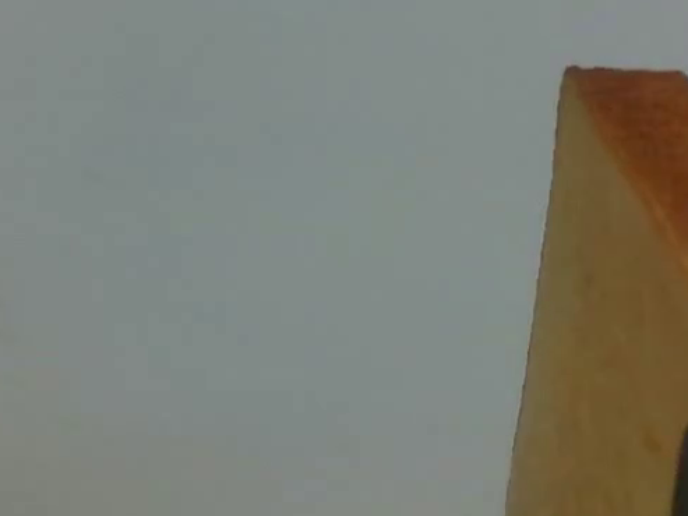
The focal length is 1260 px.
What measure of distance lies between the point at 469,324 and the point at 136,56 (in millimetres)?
240

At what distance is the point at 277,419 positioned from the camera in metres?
0.62

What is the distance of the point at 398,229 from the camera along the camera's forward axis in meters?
0.59

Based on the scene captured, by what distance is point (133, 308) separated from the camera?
0.55m

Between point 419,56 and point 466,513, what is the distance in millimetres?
290

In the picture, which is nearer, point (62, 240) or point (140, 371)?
point (62, 240)

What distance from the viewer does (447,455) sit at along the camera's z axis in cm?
68.3

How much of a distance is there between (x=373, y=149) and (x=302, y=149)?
1.38 inches

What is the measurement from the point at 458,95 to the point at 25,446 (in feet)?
0.81

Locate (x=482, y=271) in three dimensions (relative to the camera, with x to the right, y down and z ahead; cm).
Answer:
(6.9, 0.6, 62.6)

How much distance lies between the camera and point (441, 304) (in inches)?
24.65

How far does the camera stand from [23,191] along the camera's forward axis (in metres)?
0.50

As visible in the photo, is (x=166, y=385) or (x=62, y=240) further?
(x=166, y=385)

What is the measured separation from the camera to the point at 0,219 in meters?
0.50

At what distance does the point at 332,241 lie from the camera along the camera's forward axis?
1.890ft

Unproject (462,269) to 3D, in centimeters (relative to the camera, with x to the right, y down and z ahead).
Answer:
(5.8, 0.6, 61.9)

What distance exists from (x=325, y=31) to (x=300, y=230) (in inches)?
3.81

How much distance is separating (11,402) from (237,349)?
10.3 cm

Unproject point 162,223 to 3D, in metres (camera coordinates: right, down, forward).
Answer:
(-0.077, -0.015, 0.534)

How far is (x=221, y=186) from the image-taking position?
0.54m
